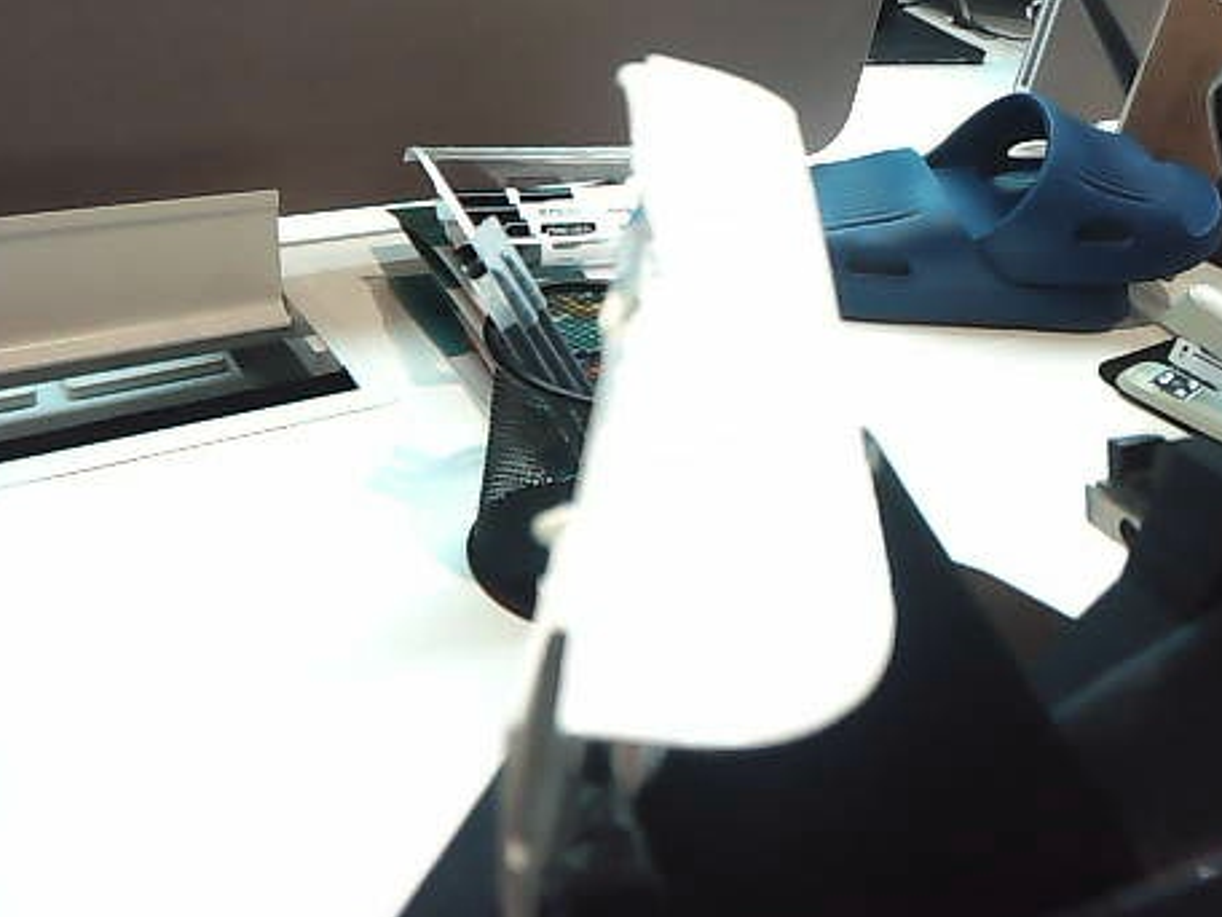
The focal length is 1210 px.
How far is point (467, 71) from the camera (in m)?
0.655
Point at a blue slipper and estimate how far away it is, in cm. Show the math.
Location: (968, 234)
Edge pixels: (1018, 95), (1018, 325)
Size in pixels = 325 - 95 = 230 px
Actual size ≈ 13.6 cm
Depth = focal length · actual size / size in pixels = 1210 · 13.6 / 230 = 71.5 cm
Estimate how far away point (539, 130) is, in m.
0.706
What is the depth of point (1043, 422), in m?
0.625
